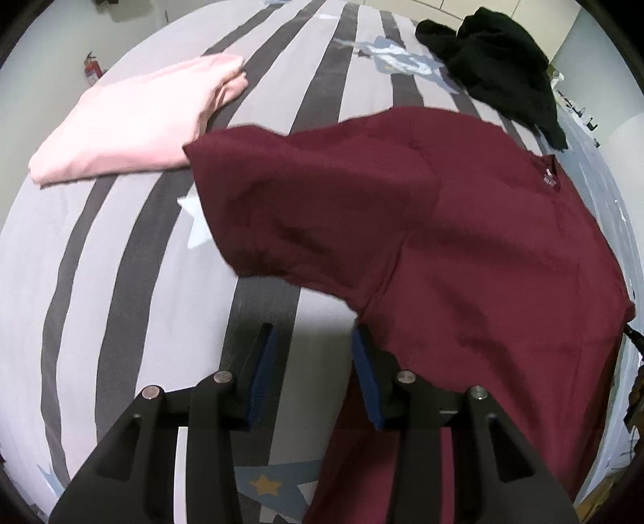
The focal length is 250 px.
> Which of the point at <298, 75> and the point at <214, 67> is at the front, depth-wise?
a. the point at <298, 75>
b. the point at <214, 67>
b.
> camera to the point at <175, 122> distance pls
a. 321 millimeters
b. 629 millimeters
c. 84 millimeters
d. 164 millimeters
d.
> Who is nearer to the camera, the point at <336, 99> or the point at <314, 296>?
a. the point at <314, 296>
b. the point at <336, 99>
a.
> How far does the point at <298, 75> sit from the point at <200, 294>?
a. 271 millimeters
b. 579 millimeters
a.
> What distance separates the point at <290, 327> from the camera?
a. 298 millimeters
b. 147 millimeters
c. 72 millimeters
b.
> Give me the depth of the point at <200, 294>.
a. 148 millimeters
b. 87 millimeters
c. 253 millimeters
a.
